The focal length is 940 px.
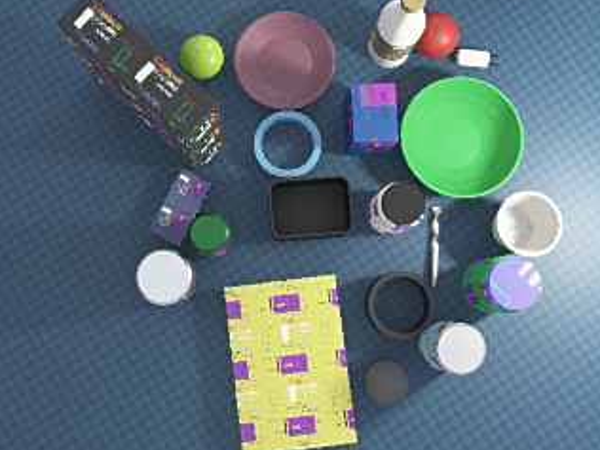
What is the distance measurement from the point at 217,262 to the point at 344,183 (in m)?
0.214

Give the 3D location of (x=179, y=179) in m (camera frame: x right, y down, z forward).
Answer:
(-0.171, -0.064, 1.325)

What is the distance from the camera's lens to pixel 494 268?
1.213 metres

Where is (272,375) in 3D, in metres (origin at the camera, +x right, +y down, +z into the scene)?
(-0.038, 0.203, 1.303)

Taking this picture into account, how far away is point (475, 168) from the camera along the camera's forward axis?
4.465ft

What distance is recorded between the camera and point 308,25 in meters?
1.355

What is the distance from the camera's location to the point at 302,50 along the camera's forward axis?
1.366m

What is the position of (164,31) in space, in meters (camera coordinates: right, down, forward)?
(-0.200, -0.285, 1.363)

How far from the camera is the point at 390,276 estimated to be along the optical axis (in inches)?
51.25

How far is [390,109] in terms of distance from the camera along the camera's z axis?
4.083 feet

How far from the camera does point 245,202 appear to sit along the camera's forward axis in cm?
134.9

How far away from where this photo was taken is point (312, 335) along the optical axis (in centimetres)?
131.0

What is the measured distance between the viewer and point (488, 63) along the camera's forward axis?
1.367 meters
